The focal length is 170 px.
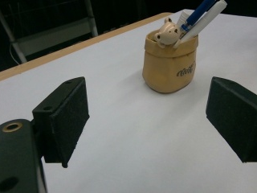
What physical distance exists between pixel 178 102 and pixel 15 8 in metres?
1.960

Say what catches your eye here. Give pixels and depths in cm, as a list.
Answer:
- holder (169, 67): 24.2 cm

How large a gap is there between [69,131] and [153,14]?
156.8 centimetres

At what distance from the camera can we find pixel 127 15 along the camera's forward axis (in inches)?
102.18

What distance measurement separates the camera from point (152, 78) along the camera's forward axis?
264mm

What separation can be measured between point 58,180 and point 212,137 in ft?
0.571

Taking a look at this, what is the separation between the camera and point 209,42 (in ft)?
1.325

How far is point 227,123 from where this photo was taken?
0.289ft

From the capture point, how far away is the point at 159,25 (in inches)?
20.97

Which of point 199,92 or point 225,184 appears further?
point 199,92

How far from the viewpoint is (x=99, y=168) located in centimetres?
18.6

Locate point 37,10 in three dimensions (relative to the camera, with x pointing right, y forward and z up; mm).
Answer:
(-915, 1780, 868)

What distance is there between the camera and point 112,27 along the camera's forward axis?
8.311ft

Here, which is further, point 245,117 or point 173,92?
point 173,92

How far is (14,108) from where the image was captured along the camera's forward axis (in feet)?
0.945

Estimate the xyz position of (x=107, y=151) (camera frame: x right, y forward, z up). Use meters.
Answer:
(-0.024, 0.201, -0.063)

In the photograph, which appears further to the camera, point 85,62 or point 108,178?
point 85,62

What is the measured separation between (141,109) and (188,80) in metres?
0.090
